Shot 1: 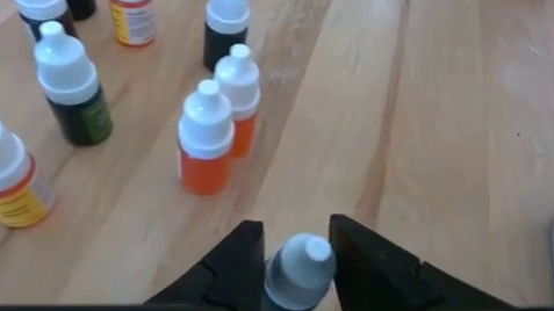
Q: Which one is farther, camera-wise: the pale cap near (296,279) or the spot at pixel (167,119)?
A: The spot at pixel (167,119)
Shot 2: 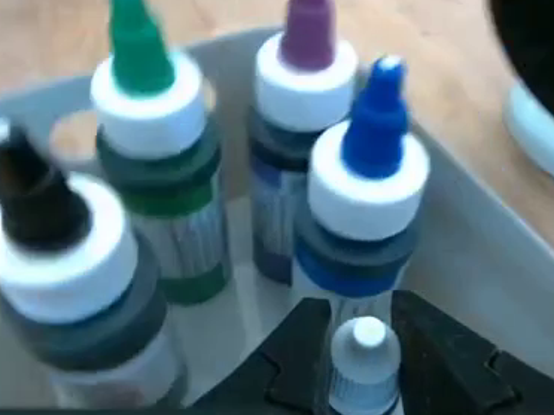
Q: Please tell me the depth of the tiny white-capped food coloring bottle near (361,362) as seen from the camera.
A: 3.3in
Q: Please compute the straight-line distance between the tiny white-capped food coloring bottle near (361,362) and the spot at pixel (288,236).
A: 3.4in
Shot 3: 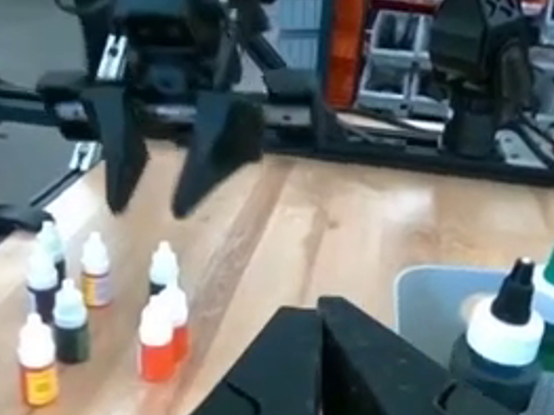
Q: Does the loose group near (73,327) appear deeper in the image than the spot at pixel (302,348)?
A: Yes
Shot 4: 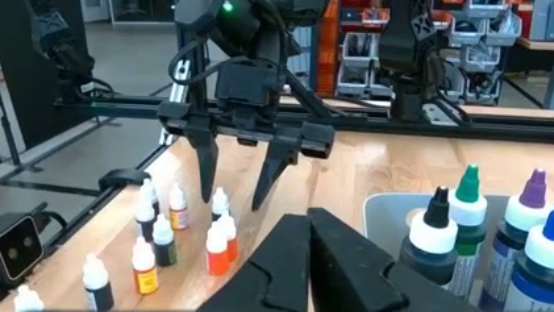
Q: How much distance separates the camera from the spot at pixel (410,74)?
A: 25.7in
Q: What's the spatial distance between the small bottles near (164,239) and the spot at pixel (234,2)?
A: 9.2in
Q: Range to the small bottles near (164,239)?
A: 14.6in
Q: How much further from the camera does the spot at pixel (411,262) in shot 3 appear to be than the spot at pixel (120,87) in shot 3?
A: 3.9in
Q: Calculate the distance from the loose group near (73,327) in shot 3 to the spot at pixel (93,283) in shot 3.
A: 2.3in
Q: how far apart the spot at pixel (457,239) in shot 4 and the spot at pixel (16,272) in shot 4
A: 13.6in
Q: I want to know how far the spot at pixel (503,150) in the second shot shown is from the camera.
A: 9.9in
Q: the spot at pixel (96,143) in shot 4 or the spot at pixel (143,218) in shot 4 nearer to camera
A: The spot at pixel (143,218) in shot 4
